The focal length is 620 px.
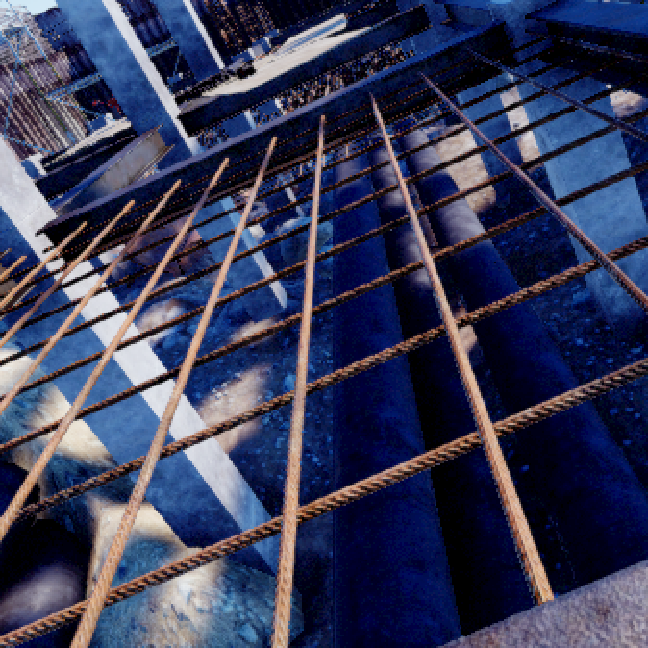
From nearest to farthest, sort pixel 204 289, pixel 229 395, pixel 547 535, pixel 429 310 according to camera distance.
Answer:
pixel 547 535
pixel 429 310
pixel 229 395
pixel 204 289

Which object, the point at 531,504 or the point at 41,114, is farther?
the point at 41,114

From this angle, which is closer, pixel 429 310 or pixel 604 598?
pixel 604 598

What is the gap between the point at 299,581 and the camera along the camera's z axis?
7.62 m

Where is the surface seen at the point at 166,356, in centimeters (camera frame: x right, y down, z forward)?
(-288, 49, 1256)

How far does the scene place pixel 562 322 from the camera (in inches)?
275

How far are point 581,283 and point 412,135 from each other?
6.68m

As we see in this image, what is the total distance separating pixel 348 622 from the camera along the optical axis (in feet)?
11.7

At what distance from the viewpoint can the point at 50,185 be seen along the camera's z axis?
35.2 feet

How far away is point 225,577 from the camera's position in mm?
7138

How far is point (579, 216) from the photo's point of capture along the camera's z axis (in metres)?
5.31

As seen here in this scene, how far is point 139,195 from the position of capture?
18.3 ft

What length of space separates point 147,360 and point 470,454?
3.40m

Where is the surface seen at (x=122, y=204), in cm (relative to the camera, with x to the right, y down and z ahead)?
(-174, -109, 564)

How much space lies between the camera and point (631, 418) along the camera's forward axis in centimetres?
522

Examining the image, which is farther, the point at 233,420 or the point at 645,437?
the point at 645,437

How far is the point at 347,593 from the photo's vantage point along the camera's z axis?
12.2 feet

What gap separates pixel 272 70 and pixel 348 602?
835cm

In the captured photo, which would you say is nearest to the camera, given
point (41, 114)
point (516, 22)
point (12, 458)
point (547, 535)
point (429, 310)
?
point (516, 22)

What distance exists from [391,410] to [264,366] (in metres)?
6.67

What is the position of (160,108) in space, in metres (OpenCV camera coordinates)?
(-2.54, -3.44, 9.75)

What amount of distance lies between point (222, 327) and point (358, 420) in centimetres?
836

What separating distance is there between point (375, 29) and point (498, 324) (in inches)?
228
